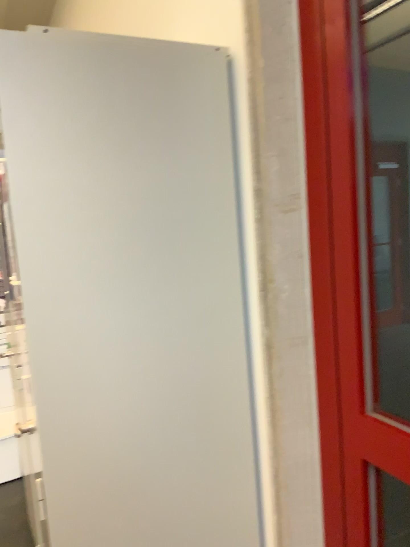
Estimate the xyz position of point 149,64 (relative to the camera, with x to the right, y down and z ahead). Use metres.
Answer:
(-0.12, -0.44, 0.98)

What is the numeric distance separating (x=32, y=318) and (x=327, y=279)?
2.04 feet

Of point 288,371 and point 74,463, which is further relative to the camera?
point 288,371

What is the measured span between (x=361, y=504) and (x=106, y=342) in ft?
2.13

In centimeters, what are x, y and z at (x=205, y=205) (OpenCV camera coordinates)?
(0, -14, 105)

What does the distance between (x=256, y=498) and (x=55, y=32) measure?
119 cm

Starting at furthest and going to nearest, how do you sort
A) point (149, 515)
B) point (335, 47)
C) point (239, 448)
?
1. point (239, 448)
2. point (149, 515)
3. point (335, 47)

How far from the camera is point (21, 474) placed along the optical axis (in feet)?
9.20

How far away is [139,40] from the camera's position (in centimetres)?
98

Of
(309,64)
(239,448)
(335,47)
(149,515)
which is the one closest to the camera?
(335,47)

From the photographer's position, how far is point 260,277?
1.05 meters

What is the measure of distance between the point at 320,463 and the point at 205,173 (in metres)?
0.72

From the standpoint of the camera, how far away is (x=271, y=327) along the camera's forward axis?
1043 millimetres

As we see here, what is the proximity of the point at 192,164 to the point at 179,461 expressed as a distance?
2.26ft

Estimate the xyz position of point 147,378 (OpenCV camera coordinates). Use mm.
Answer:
(-127, 248, 1011)

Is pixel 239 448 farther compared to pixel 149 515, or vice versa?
pixel 239 448

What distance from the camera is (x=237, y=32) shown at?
42.8 inches

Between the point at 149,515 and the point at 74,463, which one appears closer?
the point at 74,463

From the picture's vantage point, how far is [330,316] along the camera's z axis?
96 cm

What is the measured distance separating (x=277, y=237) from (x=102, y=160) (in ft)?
1.35

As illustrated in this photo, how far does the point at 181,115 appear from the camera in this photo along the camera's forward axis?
1014 mm

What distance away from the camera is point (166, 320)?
1.02 metres

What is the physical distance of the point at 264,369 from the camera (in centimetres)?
110
